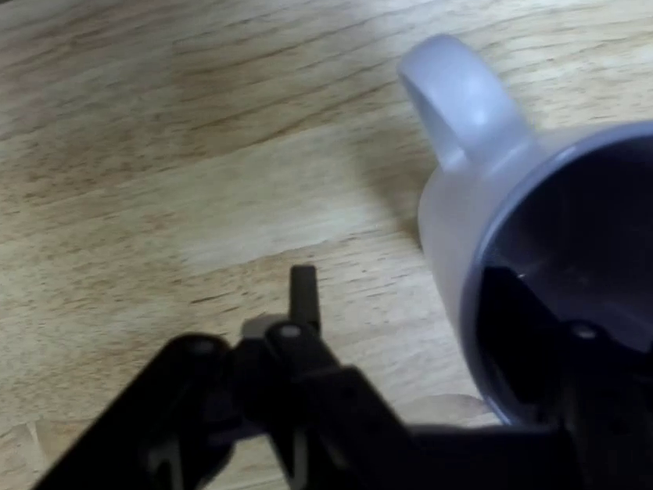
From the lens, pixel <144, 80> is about 24.7 cm away.
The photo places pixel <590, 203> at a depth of 22.6 cm.
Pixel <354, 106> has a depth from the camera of 25.0 cm.
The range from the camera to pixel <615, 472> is 7.9 cm.
